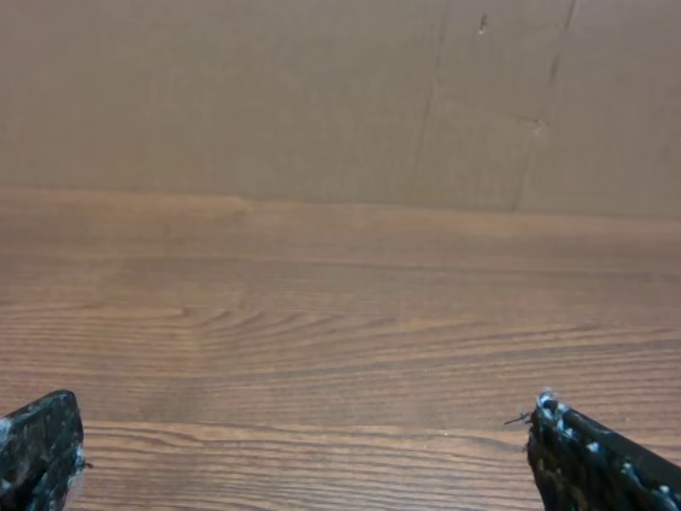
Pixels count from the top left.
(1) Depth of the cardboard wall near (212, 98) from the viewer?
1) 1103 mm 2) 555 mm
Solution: 2
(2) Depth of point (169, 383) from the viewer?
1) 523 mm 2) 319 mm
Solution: 2
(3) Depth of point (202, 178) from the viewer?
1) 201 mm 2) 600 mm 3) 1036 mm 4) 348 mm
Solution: 2
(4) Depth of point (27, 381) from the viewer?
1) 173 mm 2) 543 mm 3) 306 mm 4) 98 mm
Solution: 3
